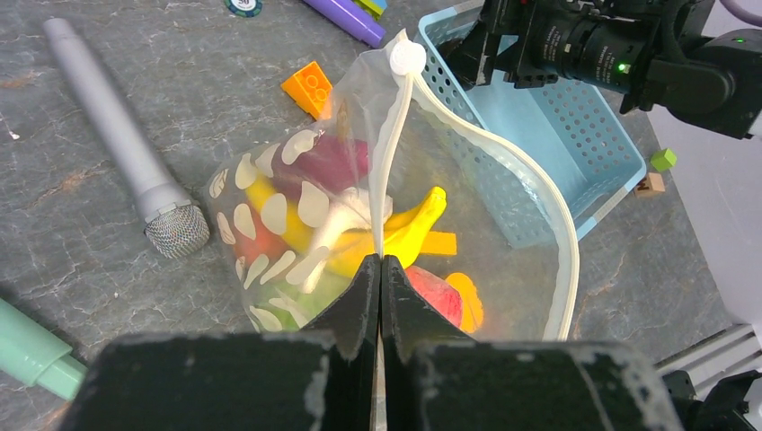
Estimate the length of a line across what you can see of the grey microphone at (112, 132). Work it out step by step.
Actual span ≈ 23.2 cm
Edge pixels: (44, 31), (193, 251)
Apparent span = √((193 - 44)² + (251 - 31)²) = 266 px
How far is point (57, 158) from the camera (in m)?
0.327
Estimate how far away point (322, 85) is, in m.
0.417
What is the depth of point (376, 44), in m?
0.473
